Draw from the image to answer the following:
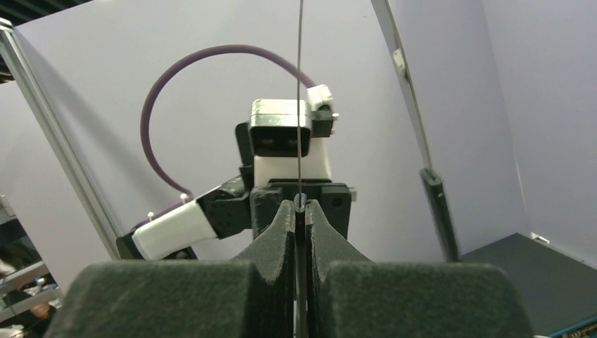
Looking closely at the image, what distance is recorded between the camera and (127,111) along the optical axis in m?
0.730

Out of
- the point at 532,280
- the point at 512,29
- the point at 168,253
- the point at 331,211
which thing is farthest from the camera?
the point at 512,29

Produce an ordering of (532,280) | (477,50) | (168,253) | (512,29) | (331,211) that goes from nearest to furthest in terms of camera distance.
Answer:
(331,211), (168,253), (532,280), (512,29), (477,50)

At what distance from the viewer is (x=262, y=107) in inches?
9.25

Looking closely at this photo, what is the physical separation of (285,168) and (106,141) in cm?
65.7

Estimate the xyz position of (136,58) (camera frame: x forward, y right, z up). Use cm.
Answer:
(71.1, -39.3, 27.2)

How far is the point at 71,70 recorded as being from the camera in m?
0.704

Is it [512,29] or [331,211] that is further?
[512,29]

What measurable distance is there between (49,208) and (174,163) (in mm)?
353

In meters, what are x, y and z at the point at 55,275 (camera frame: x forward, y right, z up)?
(0.806, -0.665, -0.271)

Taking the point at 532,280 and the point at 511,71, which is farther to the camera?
the point at 511,71

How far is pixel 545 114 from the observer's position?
686 millimetres

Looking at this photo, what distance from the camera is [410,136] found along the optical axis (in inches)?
31.02

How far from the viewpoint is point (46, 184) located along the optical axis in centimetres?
76.2

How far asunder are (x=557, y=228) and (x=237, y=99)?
0.866 metres

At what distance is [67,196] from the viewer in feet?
2.530

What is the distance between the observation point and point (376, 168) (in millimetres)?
796

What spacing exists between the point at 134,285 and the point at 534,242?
92.4 cm

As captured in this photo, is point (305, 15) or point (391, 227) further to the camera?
point (391, 227)

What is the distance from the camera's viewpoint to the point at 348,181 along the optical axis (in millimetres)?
795

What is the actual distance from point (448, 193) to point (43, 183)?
1.049 meters

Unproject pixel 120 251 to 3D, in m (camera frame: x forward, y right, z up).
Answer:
(0.464, -0.282, -0.118)

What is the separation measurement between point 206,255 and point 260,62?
19.85 inches
